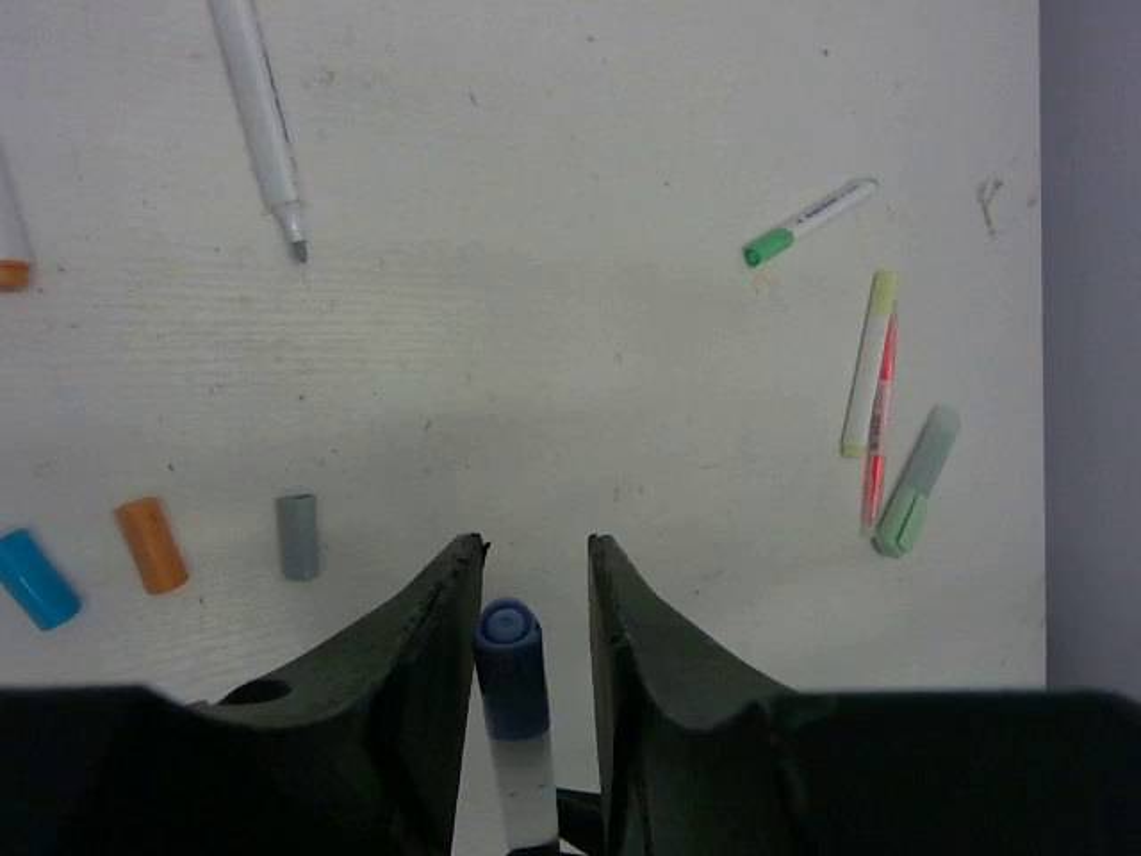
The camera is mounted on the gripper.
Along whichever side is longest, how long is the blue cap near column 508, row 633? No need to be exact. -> Looks like 3 centimetres.
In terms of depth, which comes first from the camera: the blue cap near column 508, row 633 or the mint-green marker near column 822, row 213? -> The blue cap is closer to the camera.
